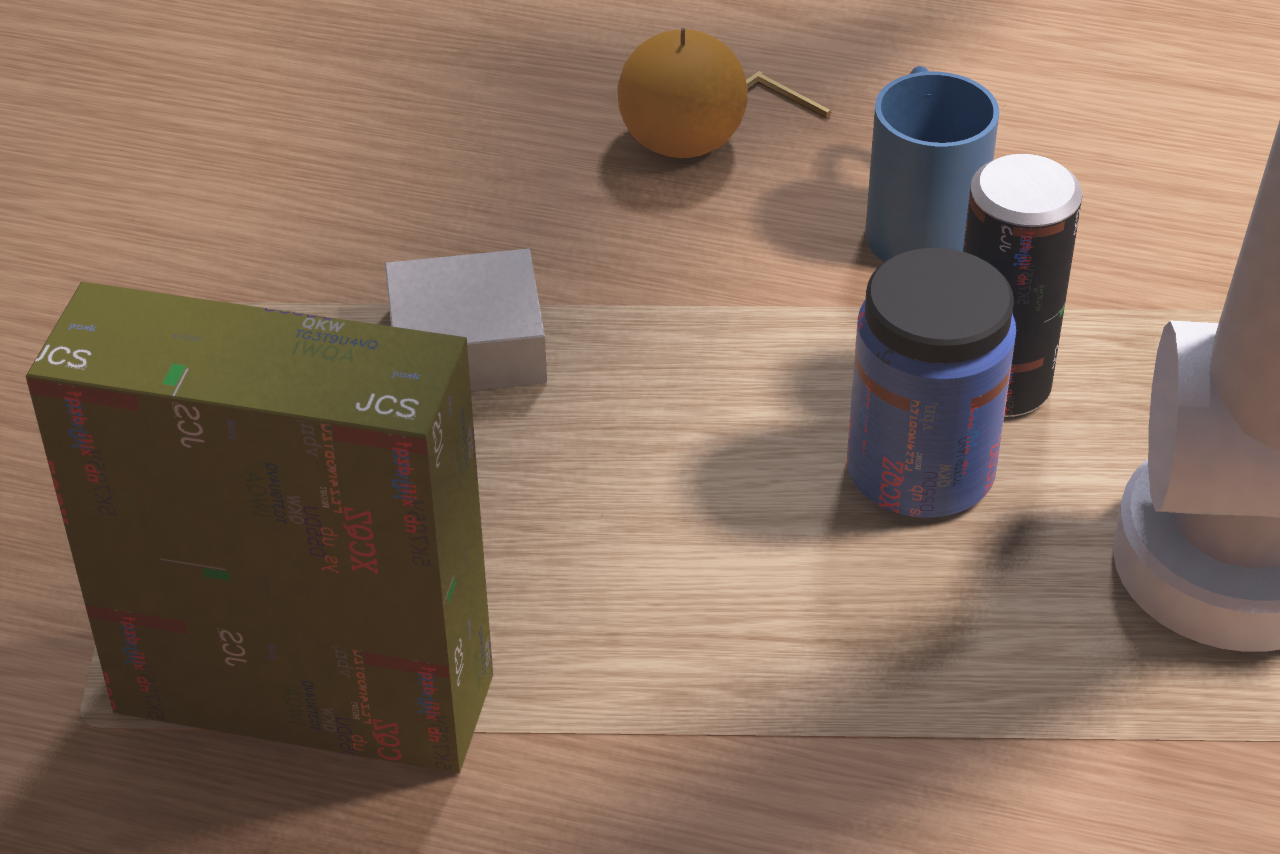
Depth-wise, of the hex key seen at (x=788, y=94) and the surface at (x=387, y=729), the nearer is the surface at (x=387, y=729).
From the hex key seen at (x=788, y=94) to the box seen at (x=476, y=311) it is 285 millimeters.
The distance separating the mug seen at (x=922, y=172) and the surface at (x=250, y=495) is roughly 452 millimeters.
